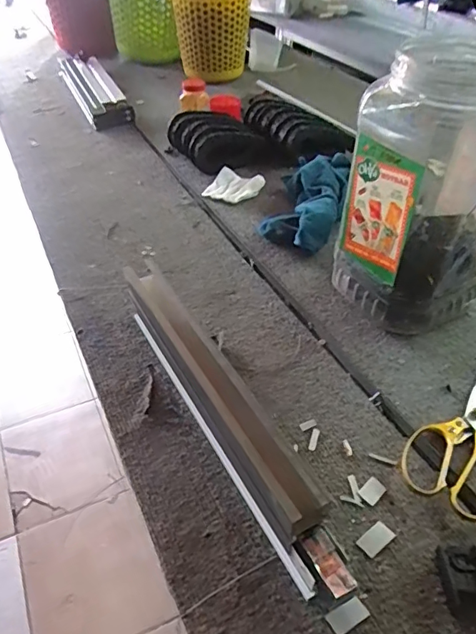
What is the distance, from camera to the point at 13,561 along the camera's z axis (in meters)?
1.368

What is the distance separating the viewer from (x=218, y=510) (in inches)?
16.81

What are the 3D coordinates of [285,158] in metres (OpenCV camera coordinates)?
(0.081, -0.273, 0.874)

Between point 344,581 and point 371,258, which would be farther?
point 371,258

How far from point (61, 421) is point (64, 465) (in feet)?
0.575

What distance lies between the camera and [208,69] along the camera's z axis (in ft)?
3.947

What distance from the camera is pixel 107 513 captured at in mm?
1455

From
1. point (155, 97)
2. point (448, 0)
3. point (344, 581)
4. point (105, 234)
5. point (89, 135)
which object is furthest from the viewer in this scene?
point (448, 0)

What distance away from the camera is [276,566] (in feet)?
1.288

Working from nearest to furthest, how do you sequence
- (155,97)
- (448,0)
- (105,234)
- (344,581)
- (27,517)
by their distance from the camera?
(344,581) → (105,234) → (155,97) → (27,517) → (448,0)

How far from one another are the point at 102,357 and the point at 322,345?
0.253 metres

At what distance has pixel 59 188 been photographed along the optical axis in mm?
847

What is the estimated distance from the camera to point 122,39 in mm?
1294

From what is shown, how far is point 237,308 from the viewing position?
2.041ft

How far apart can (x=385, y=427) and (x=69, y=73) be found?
116.1 centimetres

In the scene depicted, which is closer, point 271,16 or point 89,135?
point 89,135

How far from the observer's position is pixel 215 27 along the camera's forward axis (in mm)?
1145

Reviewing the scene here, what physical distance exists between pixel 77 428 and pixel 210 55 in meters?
1.205

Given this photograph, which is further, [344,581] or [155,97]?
[155,97]

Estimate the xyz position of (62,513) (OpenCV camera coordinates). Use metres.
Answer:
(-0.525, 0.589, 1.460)

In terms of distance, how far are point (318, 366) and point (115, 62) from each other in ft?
3.640

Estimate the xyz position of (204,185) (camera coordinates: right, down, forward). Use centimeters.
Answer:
(-5.7, -22.2, 84.9)

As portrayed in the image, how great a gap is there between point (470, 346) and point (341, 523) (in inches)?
10.73
